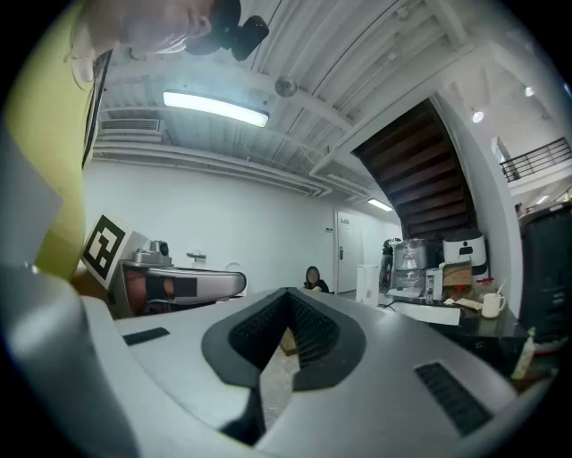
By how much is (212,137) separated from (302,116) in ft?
4.91

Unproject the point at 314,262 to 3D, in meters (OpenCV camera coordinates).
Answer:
(0.561, 0.789, 2.790)

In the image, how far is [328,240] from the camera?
3071 mm

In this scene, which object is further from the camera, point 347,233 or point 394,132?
point 347,233

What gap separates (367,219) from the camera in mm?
3919

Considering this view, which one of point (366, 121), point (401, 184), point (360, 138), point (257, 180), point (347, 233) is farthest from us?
point (347, 233)

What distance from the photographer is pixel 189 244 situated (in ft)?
6.21

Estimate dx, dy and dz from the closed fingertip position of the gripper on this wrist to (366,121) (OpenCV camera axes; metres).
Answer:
(0.953, -1.303, 1.132)

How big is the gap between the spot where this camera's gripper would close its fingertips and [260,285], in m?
2.40

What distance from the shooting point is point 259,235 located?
242.6 centimetres

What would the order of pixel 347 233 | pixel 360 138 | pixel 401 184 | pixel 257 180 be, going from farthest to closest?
1. pixel 347 233
2. pixel 257 180
3. pixel 401 184
4. pixel 360 138

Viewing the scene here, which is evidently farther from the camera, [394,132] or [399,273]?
[399,273]

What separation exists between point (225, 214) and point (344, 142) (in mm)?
2202

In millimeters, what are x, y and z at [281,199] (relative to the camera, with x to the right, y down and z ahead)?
(-122, -553, 2771)

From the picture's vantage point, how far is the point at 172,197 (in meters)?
1.89

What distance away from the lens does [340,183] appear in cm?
266.5

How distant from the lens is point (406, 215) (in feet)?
6.94

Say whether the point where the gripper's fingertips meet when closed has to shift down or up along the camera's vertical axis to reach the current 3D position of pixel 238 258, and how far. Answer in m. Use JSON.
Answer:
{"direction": "down", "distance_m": 0.501}

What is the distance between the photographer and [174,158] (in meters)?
1.91

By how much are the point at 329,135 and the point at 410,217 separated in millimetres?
2242

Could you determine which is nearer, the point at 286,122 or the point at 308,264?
the point at 286,122

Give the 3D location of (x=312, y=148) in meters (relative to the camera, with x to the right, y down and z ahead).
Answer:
(0.369, -1.167, 1.853)

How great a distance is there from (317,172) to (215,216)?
2.04 metres

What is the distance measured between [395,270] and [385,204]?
2.49m

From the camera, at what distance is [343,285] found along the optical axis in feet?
9.84

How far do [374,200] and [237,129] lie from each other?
3509mm

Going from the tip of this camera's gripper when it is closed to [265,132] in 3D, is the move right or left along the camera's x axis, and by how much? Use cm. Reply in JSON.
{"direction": "left", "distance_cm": 33.4}
